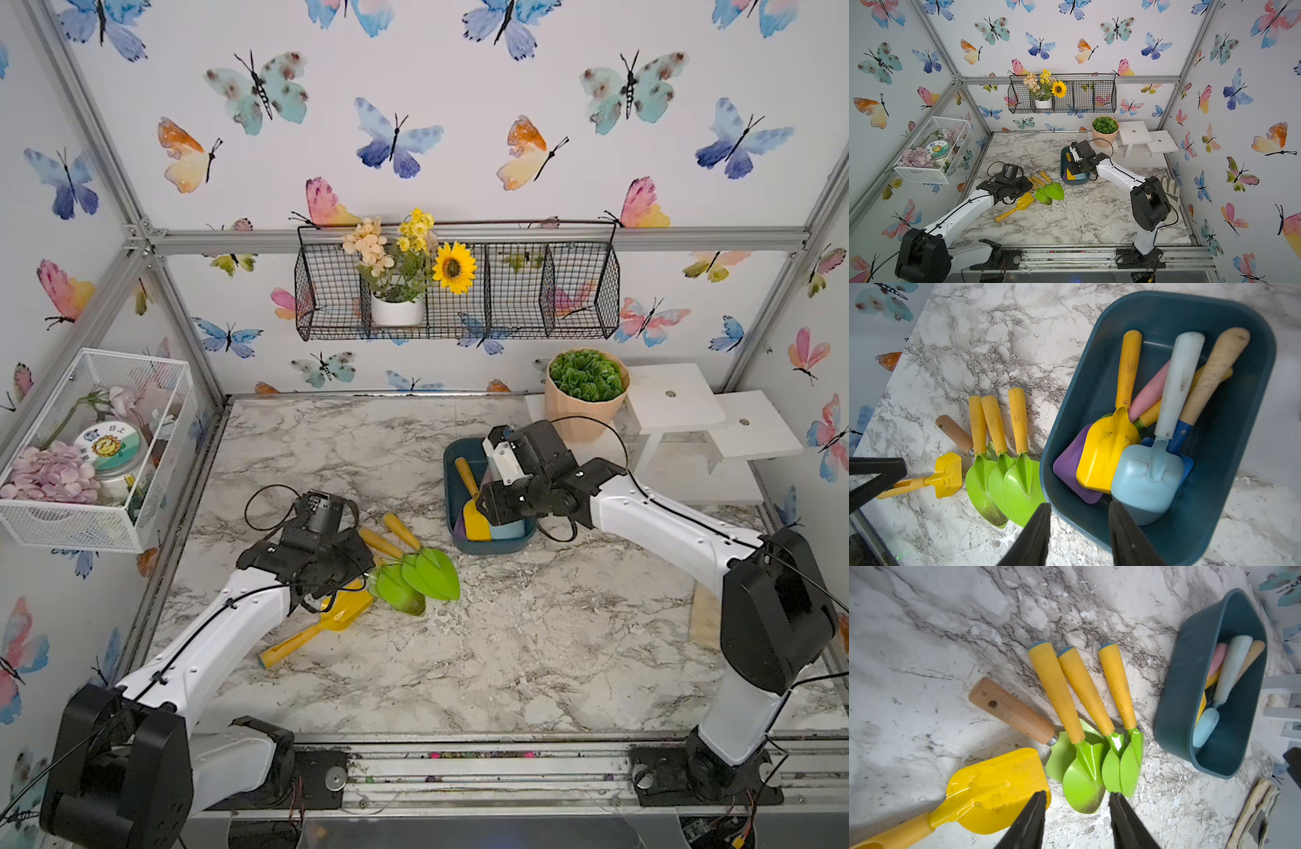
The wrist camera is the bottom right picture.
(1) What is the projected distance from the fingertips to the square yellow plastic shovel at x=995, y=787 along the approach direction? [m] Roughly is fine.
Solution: About 0.04 metres.
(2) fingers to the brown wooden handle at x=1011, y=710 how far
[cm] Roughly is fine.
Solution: About 9 centimetres.
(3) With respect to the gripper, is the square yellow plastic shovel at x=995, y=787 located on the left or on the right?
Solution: Left.
